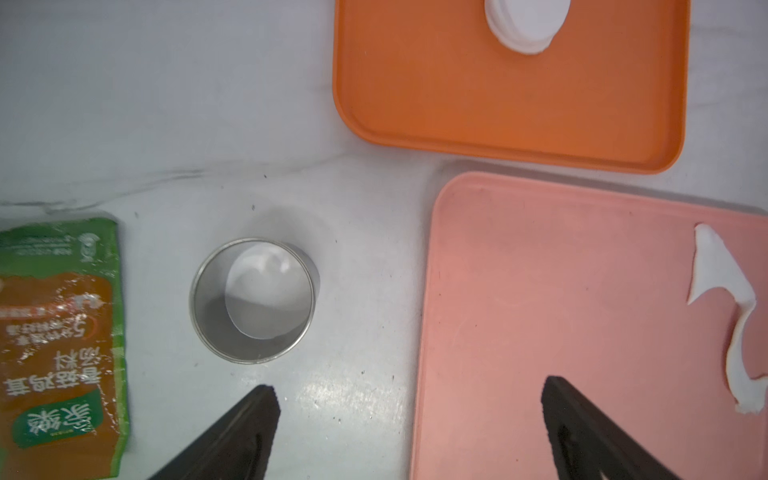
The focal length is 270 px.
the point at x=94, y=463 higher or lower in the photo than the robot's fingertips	Lower.
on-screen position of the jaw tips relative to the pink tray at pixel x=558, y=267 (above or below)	Below.
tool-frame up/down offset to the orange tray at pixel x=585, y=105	3 inches up.
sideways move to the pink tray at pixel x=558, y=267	6 inches right.
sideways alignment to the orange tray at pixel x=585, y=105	7 inches right.
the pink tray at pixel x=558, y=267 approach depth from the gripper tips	5 inches.
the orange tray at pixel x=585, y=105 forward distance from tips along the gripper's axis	7 inches.
